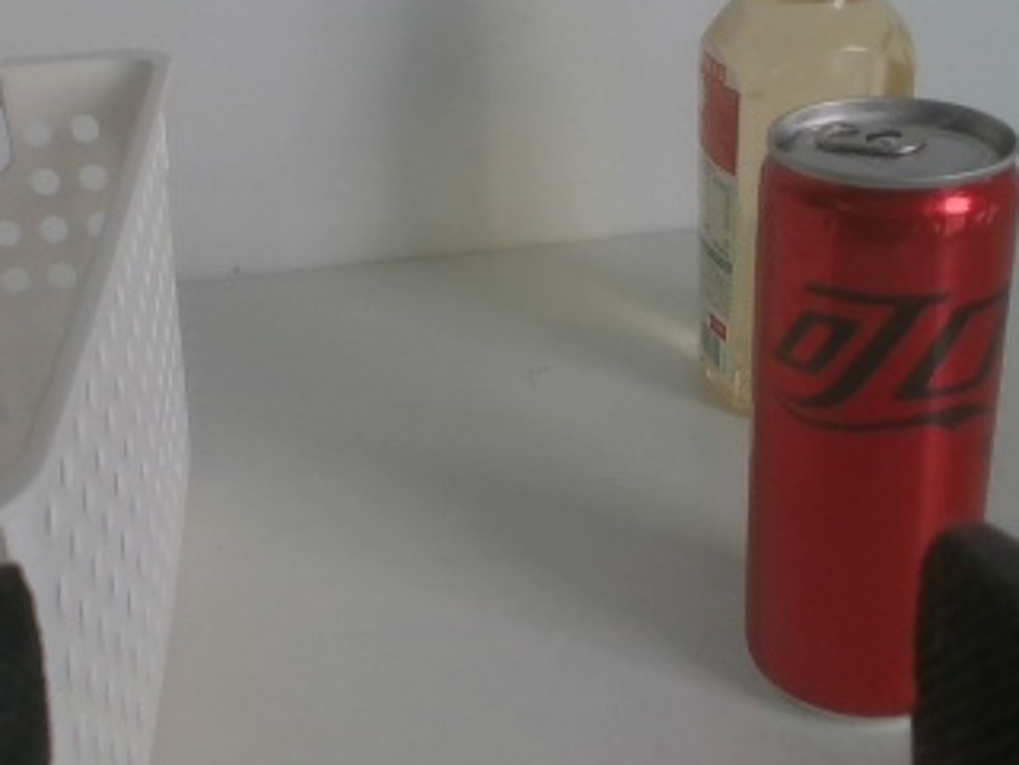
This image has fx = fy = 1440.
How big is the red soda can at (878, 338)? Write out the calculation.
Physical size ≈ 14.9 cm
Endpoints: (850, 712), (897, 101)
Apparent size = √((897 - 850)² + (712 - 101)²) = 613 px
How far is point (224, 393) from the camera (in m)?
0.541
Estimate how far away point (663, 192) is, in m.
0.646
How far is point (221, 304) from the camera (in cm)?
61.7
